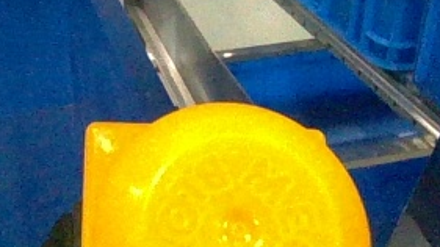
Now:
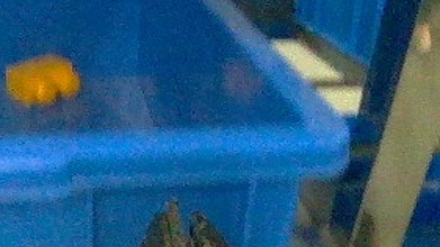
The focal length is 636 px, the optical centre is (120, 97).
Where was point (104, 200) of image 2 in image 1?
out of view
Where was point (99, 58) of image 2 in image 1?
[23, 88]
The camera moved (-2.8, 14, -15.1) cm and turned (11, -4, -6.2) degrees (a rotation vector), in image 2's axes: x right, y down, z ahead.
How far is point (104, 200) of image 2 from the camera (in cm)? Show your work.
Same point in image 1: out of view, so can't triangulate
Estimated depth ~ 25.0 cm
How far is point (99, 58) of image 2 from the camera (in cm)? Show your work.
Same point in image 1: (23, 88)
Lens distortion: small
Without the rotation = (23, 88) rotated by (-11, 4, 6.2) degrees = (62, 203)
Shift in y = 203 - 58 = 145 px
Pixels from centre = 203 - 97 = 106 px
Depth = (focal length * move down - pixels from centre * move ahead) / shift = (636 * 14 - 106 * (-15.1)) / 145 = (8904 - (-1600.6)) / 145 = 10504.6 / 145 = 72.4 cm
